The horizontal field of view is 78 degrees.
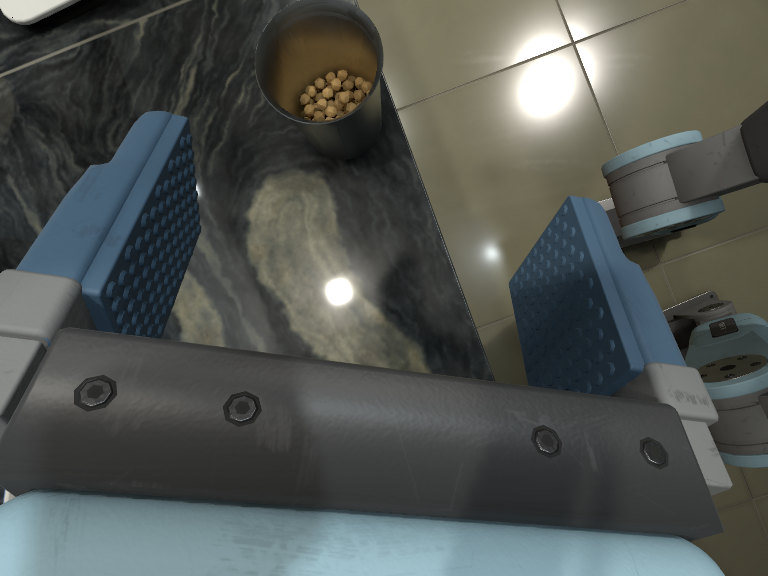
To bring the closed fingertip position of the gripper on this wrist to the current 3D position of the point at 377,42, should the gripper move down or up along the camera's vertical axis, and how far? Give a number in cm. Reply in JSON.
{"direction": "up", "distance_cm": 11.8}

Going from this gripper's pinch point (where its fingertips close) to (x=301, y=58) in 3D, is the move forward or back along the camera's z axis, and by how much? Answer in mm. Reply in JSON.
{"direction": "forward", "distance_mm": 179}

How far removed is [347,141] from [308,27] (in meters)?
0.070

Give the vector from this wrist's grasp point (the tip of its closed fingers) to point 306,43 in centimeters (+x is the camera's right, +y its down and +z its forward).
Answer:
(-4.7, -13.5, 17.0)

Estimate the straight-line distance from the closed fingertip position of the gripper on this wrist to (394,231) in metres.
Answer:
0.224

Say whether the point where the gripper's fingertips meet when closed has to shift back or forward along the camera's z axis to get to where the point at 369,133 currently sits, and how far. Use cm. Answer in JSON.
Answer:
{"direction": "forward", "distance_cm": 19.4}

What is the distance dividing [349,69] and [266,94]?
8.9cm

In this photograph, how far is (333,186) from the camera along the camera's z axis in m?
0.357

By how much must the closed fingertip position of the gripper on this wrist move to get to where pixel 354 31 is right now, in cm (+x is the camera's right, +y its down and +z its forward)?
(-1.6, -13.4, 15.4)

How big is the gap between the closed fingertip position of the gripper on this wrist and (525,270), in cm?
4.9

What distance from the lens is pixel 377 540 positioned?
0.055m

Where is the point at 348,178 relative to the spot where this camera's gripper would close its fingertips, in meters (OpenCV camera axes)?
(-0.025, -0.063, 0.227)

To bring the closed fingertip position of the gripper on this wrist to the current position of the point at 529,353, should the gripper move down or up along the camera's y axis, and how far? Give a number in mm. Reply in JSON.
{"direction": "down", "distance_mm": 39}

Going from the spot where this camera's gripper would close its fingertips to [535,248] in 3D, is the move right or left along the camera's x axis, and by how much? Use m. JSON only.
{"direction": "right", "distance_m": 0.046}

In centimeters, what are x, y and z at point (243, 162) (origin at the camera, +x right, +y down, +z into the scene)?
(-10.9, -9.7, 36.3)

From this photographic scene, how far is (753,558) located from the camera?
1126mm

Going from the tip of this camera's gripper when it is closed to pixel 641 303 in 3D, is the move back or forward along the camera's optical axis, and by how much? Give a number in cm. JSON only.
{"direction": "back", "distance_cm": 2.8}

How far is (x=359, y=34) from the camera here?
283mm

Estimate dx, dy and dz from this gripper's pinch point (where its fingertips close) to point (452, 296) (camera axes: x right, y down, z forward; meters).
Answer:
(0.053, 0.027, 0.218)
